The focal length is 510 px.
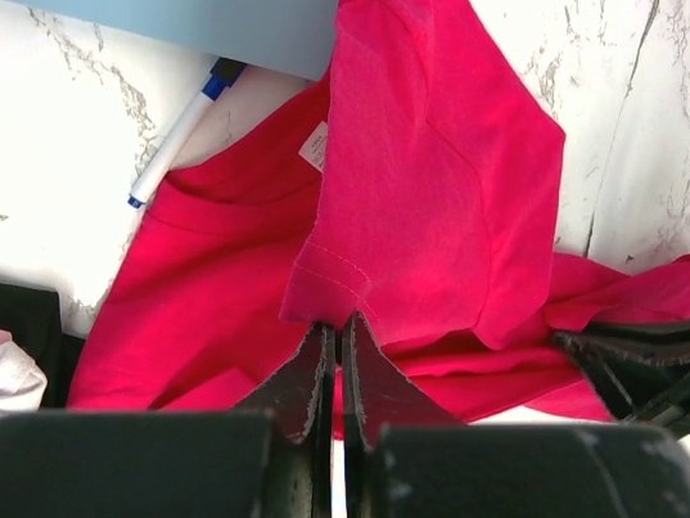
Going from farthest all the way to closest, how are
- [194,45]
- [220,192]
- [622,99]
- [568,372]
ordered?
1. [568,372]
2. [622,99]
3. [220,192]
4. [194,45]

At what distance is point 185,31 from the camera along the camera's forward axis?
9.78 inches

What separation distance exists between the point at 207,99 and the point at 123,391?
16.9 cm

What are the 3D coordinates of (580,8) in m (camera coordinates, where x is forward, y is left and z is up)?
(0.327, -0.155, 0.165)

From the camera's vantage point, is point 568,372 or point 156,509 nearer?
point 156,509

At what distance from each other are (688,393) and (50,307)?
387 mm

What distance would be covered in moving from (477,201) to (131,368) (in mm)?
218

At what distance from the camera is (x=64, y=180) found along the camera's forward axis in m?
0.262

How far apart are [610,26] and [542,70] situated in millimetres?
59

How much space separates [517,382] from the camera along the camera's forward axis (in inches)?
14.96

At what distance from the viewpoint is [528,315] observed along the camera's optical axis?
348 millimetres

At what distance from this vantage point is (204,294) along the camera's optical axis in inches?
11.57

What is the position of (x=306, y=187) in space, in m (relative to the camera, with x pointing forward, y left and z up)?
(0.297, 0.023, 0.042)

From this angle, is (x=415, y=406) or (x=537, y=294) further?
(x=537, y=294)

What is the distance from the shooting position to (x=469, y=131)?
29.3 cm

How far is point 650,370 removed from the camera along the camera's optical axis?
341 mm

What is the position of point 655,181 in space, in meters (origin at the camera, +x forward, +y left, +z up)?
(0.406, -0.253, 0.063)

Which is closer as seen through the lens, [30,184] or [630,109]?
[30,184]

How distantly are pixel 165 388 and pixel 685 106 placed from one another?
0.430 meters

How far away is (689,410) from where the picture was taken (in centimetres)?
32.3

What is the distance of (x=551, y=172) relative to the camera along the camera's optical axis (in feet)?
1.049

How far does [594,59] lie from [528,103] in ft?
0.257

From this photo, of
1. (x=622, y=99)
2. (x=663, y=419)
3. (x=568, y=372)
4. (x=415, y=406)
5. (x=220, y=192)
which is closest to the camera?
(x=415, y=406)
